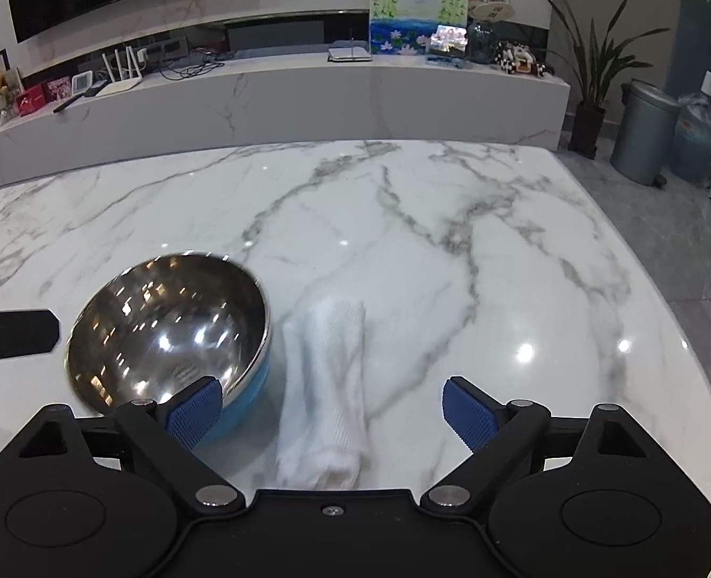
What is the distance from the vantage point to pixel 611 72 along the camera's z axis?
1198 millimetres

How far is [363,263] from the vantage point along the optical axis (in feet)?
1.163

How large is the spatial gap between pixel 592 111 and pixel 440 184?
1411mm

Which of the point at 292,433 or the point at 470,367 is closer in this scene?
the point at 292,433

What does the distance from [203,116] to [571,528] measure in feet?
5.296

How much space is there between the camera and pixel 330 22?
1388mm

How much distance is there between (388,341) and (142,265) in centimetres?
18.6

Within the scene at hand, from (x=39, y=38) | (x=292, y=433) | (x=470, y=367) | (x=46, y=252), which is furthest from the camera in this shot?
(x=39, y=38)

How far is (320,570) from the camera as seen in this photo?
41mm

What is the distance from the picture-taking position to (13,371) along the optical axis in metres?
0.256

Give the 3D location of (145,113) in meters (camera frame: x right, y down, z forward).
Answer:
(-0.825, -0.699, 1.314)

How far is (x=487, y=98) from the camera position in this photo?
1.331 metres

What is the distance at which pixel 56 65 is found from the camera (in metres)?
1.298

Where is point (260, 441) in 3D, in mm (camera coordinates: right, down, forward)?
(-59, 97, 236)

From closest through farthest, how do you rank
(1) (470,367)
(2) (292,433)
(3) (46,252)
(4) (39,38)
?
(2) (292,433), (1) (470,367), (3) (46,252), (4) (39,38)

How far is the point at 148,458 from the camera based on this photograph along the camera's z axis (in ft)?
0.205

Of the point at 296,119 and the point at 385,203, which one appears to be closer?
the point at 385,203

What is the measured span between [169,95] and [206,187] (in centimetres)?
115.2

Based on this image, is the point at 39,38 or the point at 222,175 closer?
the point at 222,175

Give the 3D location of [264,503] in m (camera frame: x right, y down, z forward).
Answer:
(-0.014, 0.033, 0.054)

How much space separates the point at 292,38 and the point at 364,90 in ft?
1.558

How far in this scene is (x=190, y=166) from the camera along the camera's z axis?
503mm

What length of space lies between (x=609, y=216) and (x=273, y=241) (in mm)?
1256
